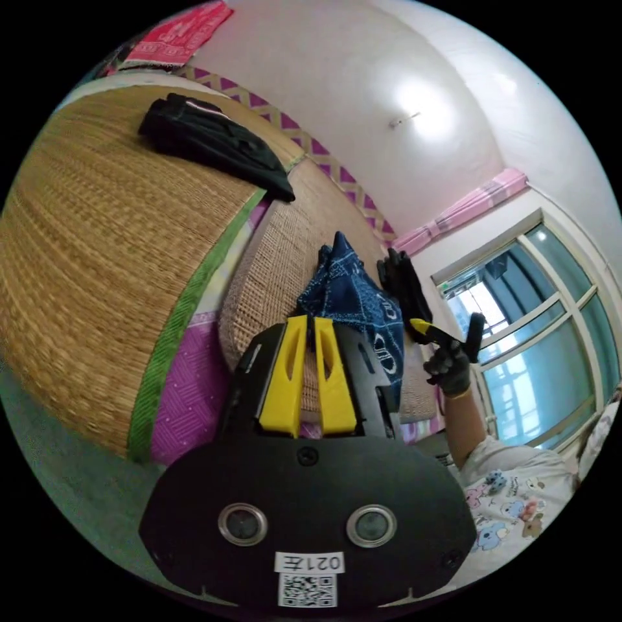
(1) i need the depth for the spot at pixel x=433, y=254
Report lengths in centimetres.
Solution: The depth is 180.8 centimetres.
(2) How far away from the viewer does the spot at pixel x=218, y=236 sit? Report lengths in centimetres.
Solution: 20.9 centimetres from the camera.
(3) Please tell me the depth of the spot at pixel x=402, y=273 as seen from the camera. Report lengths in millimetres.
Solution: Looks like 752 millimetres.
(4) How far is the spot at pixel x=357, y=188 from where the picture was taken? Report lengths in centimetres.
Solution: Somewhere near 178.5 centimetres.
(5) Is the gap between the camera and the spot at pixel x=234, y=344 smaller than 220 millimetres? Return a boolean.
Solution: True
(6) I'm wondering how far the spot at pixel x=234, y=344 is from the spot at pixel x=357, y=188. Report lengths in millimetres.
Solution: Somewhere around 2290 millimetres.
